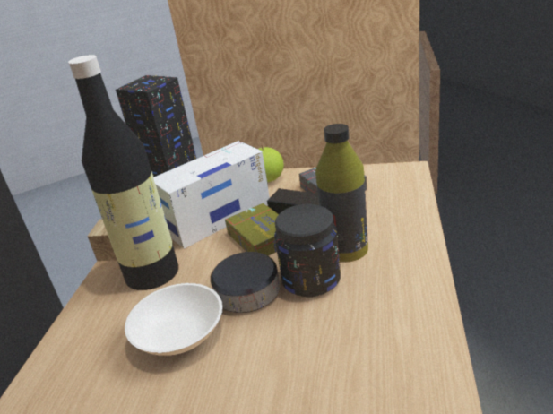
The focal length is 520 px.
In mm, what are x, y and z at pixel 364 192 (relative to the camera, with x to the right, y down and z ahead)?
(111, -19, 657)

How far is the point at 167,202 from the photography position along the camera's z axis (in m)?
0.74

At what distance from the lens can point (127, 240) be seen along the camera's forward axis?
0.66m

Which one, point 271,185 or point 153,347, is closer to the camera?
point 153,347

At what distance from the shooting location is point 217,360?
574 millimetres

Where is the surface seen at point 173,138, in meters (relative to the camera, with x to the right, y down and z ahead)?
(-0.169, -0.113, 0.857)

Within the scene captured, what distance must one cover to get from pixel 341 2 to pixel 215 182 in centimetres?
53.3

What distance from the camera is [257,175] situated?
80.8 cm

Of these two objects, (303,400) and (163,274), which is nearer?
(303,400)

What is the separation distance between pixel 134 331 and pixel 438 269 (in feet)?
1.23

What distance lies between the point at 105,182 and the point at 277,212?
275 millimetres

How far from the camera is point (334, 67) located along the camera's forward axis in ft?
3.73

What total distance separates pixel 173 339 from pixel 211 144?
0.74m

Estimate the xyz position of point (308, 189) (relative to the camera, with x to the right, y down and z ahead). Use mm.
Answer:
(53, -29, 852)

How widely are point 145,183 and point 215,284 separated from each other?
15.0 centimetres

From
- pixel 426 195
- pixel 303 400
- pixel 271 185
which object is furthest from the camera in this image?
pixel 271 185

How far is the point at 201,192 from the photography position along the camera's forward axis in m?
0.75

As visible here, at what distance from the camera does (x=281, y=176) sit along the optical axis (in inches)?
36.41

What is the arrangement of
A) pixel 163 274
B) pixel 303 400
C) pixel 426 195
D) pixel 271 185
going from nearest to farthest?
pixel 303 400, pixel 163 274, pixel 426 195, pixel 271 185

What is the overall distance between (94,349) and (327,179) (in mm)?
342

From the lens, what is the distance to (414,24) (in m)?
1.07

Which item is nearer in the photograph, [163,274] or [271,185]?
[163,274]

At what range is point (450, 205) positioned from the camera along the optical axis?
2.21 meters
